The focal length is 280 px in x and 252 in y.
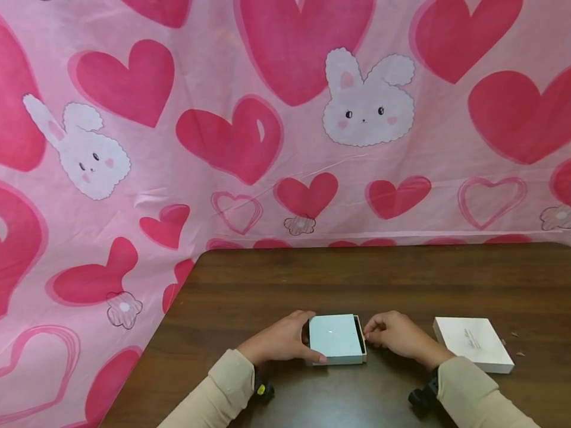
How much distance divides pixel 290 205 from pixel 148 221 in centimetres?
34.6

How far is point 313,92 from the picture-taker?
1.751ft

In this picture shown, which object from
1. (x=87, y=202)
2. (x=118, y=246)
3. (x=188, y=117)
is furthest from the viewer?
(x=188, y=117)

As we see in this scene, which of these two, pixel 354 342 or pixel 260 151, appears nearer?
pixel 354 342

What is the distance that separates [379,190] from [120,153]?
0.581 meters

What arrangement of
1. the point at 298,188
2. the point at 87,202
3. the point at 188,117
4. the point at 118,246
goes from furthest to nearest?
1. the point at 298,188
2. the point at 188,117
3. the point at 118,246
4. the point at 87,202

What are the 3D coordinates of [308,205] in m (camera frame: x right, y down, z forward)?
(0.059, -0.025, 0.711)

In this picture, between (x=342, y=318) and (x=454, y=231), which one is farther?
(x=454, y=231)

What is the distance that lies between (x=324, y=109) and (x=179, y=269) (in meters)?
0.600

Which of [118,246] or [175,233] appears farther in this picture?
[175,233]

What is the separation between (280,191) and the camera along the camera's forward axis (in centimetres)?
68.6

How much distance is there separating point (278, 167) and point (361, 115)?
0.215 m

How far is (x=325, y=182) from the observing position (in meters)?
0.660

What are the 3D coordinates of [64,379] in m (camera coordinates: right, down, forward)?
(-0.337, 0.280, 0.420)

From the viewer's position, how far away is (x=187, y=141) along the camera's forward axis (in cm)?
60.6

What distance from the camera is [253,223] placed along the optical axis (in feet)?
2.532

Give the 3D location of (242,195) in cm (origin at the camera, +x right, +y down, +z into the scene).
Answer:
(-11.1, -5.4, 71.6)

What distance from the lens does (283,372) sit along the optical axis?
53.6 centimetres

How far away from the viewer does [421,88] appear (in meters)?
0.517

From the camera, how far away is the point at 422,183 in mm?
657

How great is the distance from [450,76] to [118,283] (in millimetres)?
777

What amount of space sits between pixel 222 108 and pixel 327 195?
326 millimetres

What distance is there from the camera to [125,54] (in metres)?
0.475
